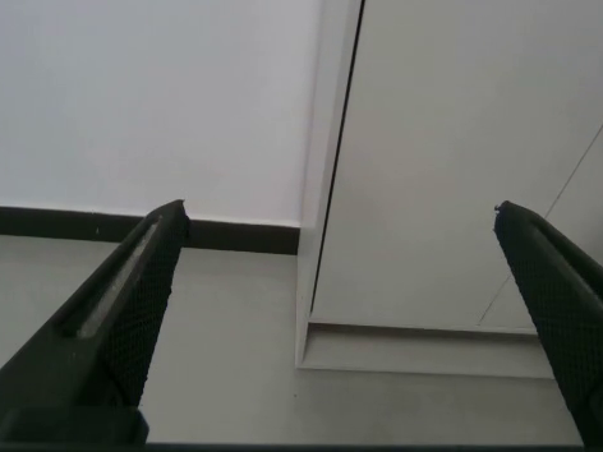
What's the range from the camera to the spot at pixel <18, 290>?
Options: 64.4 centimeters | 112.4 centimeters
64.4 centimeters
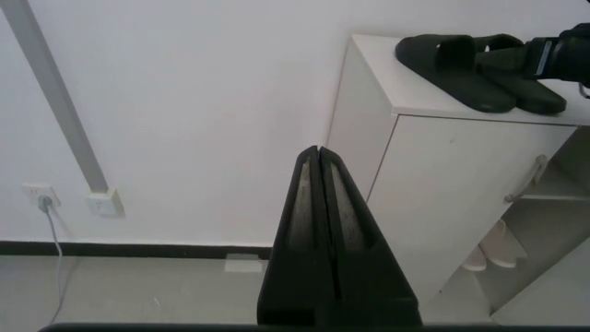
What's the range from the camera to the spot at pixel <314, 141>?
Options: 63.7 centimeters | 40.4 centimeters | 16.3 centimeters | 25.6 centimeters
63.7 centimeters
